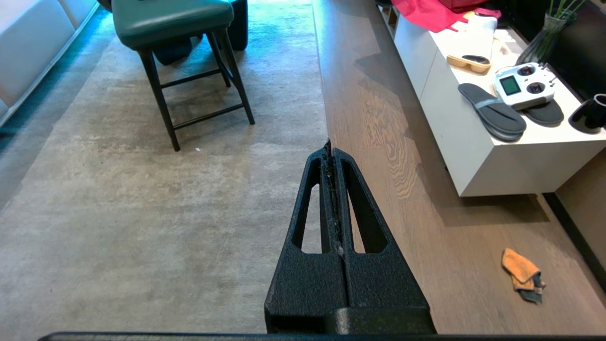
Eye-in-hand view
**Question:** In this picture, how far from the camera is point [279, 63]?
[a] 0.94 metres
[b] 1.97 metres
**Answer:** b

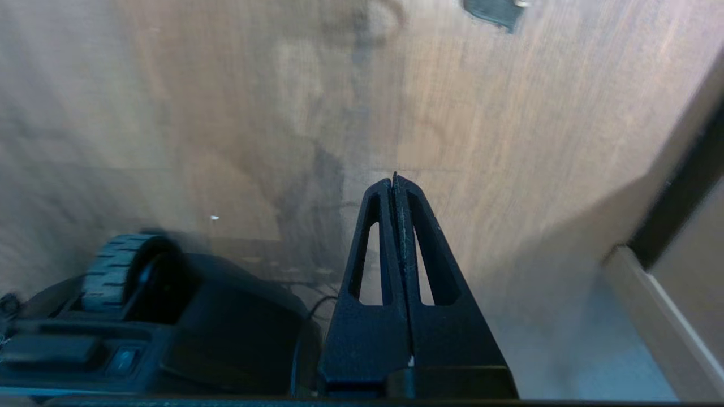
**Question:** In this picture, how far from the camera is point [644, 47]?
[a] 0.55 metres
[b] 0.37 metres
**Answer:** b

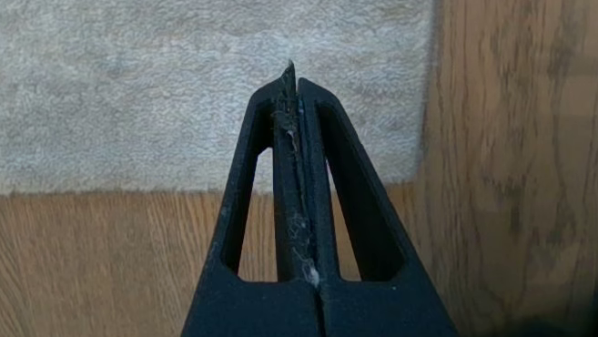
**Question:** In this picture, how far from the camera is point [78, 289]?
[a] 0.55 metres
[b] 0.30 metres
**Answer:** a

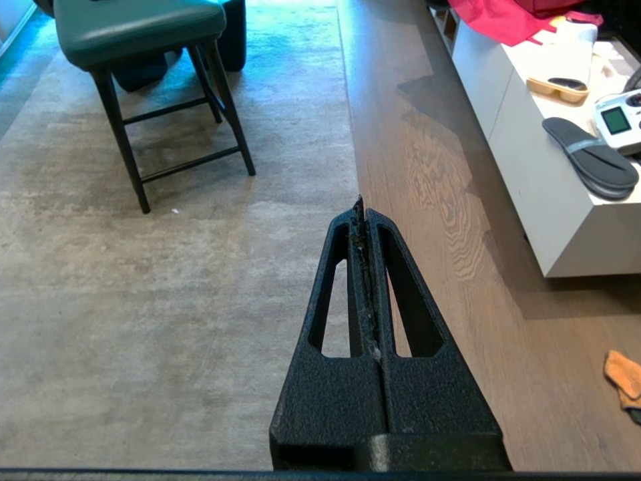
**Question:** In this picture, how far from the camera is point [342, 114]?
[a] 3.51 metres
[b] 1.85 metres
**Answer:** b

